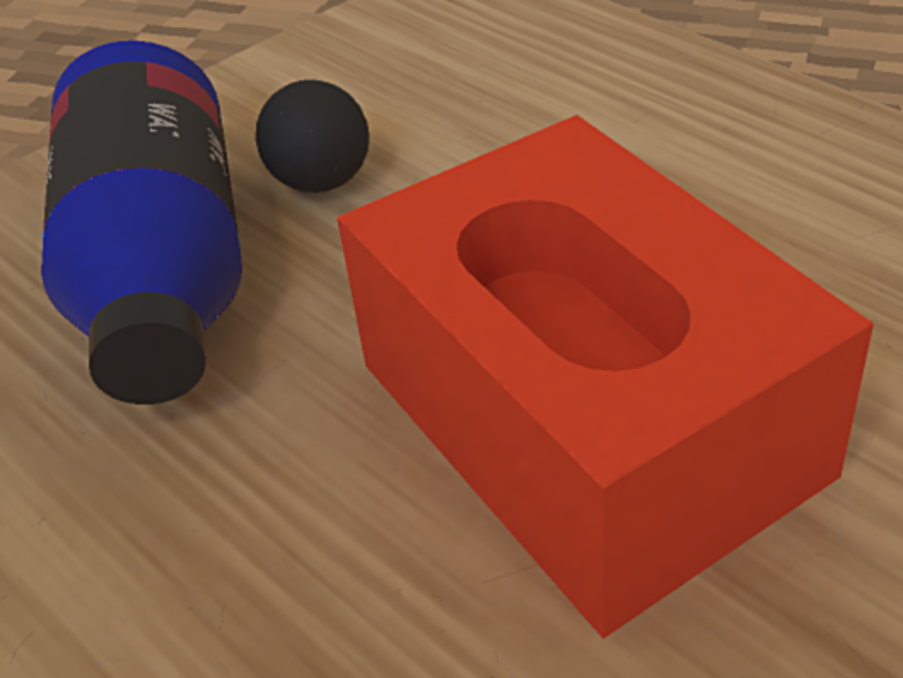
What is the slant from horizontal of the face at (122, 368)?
90 deg
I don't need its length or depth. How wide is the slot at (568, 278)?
37 millimeters
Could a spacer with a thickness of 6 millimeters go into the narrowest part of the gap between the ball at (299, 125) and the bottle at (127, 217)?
yes
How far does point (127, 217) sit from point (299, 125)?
83 millimeters
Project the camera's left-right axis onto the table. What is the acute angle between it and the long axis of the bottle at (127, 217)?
77 deg
